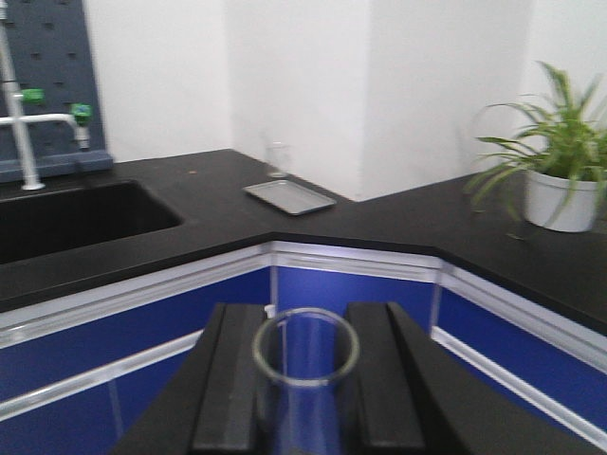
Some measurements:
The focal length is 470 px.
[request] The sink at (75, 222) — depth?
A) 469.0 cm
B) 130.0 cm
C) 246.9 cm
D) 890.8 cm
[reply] B) 130.0 cm
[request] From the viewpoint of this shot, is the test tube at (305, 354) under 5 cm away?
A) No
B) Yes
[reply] A) No
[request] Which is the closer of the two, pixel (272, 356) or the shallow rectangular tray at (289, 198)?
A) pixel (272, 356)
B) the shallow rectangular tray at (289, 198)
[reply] A) pixel (272, 356)
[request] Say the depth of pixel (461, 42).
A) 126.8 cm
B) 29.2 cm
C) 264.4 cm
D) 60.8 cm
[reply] A) 126.8 cm
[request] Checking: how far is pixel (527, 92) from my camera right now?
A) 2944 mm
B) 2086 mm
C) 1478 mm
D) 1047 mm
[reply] C) 1478 mm
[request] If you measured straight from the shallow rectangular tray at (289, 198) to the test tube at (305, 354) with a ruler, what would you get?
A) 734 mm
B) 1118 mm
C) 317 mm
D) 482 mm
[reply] B) 1118 mm
